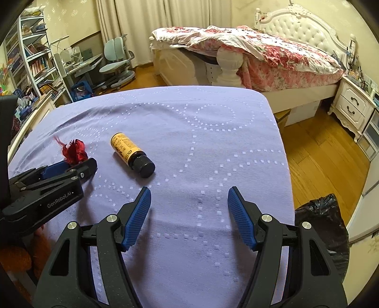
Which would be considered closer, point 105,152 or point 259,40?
point 105,152

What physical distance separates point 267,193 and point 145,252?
11.8 centimetres

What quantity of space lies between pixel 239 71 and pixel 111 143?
0.49 metres

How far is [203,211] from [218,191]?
0.87 inches

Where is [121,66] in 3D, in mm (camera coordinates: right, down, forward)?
(-978, -1236, 1660)

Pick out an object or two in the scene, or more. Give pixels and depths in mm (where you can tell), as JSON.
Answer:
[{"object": "black trash bag", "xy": [324, 227]}, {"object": "brown bottle", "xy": [131, 154], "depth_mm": 141}]

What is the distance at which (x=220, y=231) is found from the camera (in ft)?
0.34

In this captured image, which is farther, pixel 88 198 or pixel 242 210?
pixel 88 198

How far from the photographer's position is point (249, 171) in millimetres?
135

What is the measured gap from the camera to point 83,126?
23.3 cm

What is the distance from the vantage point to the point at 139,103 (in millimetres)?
233

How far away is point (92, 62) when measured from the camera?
134.6 cm

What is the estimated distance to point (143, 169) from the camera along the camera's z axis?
0.14 m

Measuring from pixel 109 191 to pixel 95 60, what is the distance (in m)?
2.27

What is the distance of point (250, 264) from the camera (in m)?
0.08

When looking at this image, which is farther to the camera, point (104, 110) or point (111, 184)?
point (104, 110)

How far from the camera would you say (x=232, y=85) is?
1.524 ft

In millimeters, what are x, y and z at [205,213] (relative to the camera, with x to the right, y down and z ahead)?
(12, 50, 115)
